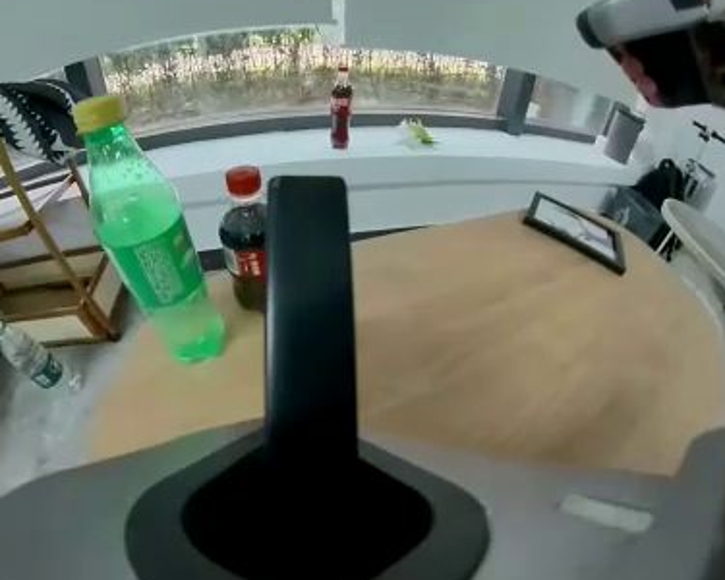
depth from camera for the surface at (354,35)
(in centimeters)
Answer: 73.1
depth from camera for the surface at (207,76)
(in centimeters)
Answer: 79.6
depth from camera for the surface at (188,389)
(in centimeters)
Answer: 24.5
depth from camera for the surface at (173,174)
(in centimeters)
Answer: 68.9
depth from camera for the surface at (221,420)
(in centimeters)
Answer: 23.1
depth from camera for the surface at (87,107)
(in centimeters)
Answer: 9.5
